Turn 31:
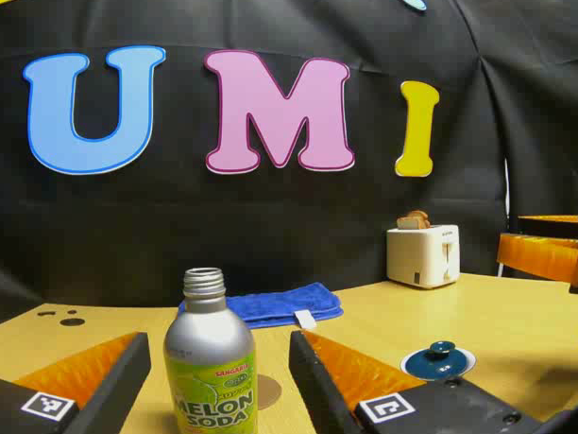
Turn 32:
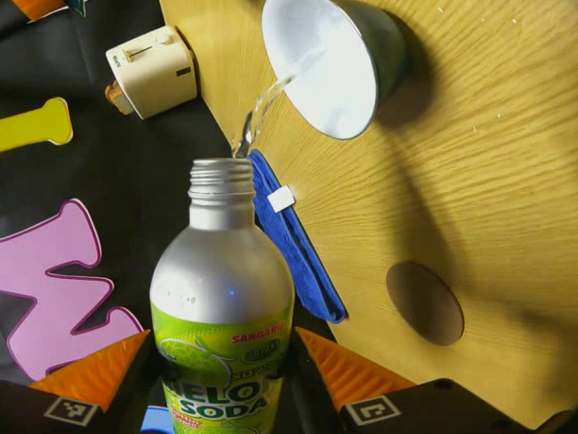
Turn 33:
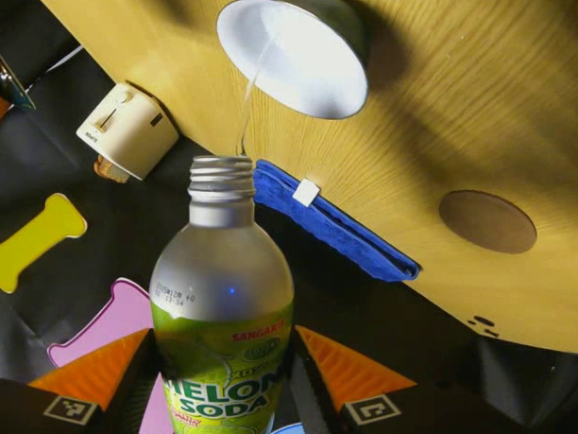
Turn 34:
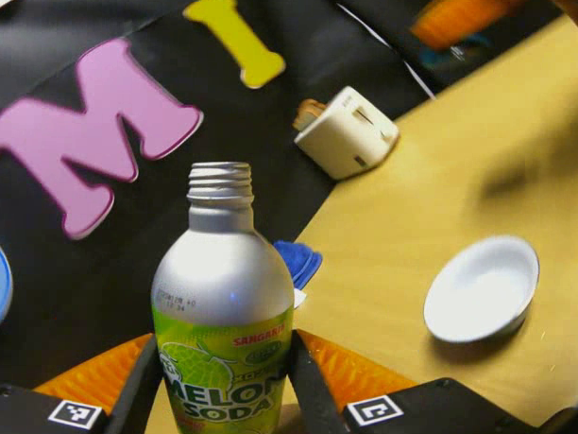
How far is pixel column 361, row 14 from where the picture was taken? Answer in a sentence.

The distance from the camera to pixel column 361, row 14 comes out to 597 mm.

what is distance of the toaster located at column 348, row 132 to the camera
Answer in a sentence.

The distance between the lens and the toaster located at column 348, row 132 is 548 mm.

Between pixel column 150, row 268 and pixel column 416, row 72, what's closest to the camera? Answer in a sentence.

In the depth comparison of pixel column 150, row 268 and pixel column 416, row 72, the closer one is pixel column 150, row 268.

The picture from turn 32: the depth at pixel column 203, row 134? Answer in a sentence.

From the lens, pixel column 203, row 134 is about 543 mm away.

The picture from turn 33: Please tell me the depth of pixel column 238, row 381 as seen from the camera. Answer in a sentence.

As far as I can tell, pixel column 238, row 381 is 103 mm from the camera.

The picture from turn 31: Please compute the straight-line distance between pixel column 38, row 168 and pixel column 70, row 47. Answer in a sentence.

Pixel column 70, row 47 lies at a distance from pixel column 38, row 168 of about 306 mm.

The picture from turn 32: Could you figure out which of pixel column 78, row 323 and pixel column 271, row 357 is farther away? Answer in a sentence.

Comparing how far pixel column 78, row 323 and pixel column 271, row 357 are from the camera, the farther is pixel column 78, row 323.

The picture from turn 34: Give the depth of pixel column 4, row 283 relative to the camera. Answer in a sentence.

The estimated depth of pixel column 4, row 283 from the camera is 310 mm.

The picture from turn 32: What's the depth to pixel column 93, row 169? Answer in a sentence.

The estimated depth of pixel column 93, row 169 from the camera is 452 mm.

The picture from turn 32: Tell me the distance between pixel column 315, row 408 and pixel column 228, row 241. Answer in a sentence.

The segment joining pixel column 315, row 408 and pixel column 228, row 241 has a length of 74 mm.

